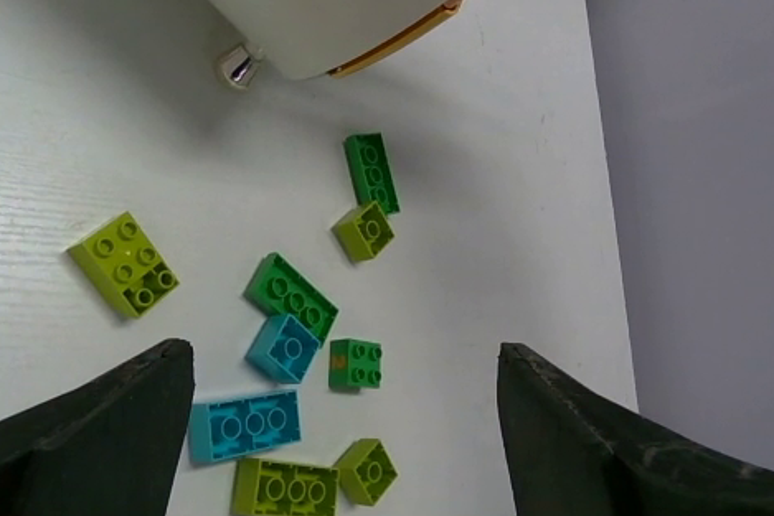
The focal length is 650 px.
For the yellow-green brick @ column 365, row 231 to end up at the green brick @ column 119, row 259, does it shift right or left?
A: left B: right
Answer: A
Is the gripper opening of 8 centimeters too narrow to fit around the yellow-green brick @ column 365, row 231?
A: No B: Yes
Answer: A
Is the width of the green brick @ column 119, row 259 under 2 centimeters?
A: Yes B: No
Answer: B
